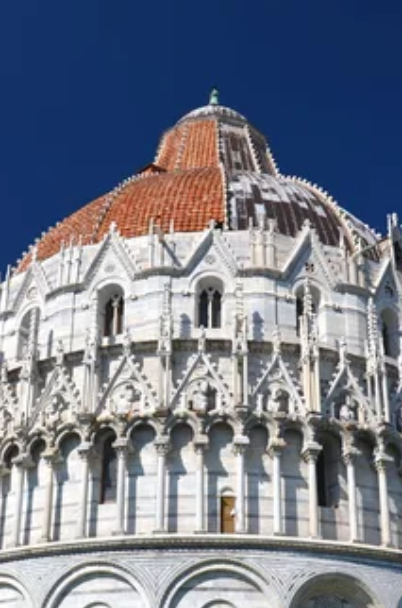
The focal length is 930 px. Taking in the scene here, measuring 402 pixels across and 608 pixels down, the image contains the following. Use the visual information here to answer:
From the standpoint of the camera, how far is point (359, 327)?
34342mm

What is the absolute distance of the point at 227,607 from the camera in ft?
88.3

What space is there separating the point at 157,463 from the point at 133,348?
466 centimetres

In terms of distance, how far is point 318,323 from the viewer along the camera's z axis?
33855 mm

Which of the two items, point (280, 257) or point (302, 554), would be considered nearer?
point (302, 554)

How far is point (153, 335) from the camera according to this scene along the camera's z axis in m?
32.7

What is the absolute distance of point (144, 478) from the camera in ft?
96.5

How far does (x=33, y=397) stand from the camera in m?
32.5

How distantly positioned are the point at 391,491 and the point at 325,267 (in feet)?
29.2

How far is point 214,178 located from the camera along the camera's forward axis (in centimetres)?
3965

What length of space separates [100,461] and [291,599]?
25.4 feet

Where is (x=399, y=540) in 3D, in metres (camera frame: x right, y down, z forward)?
(6.45, 7.68, 29.77)

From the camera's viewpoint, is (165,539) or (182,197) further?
(182,197)

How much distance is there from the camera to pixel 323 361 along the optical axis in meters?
32.5

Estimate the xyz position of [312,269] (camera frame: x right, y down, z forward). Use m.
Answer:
(4.12, -1.27, 34.91)

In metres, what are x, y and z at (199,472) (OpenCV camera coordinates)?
(-0.06, 5.29, 28.97)

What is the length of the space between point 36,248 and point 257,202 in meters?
9.83

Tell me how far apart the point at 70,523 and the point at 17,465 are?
3211mm

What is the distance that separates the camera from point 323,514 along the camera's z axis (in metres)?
29.4

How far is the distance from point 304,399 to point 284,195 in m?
11.7

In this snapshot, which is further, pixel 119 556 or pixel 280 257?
pixel 280 257
